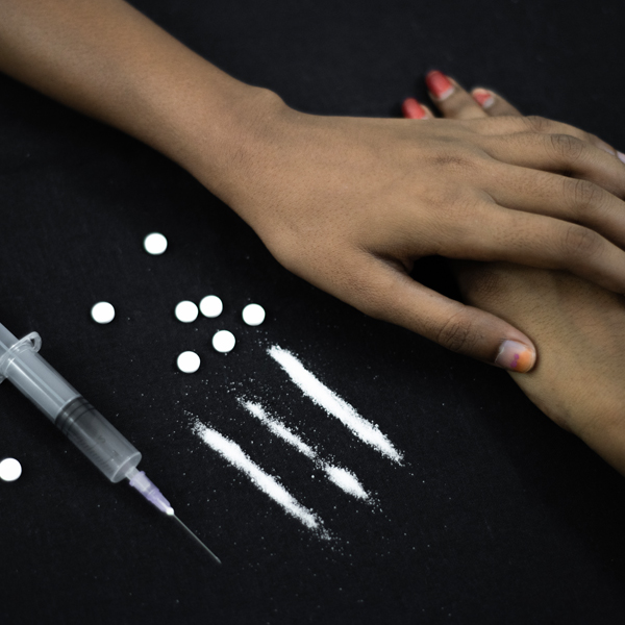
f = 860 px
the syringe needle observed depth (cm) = 27.8
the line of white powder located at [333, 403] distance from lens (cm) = 29.7
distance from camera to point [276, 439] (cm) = 29.1
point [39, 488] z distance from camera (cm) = 28.1
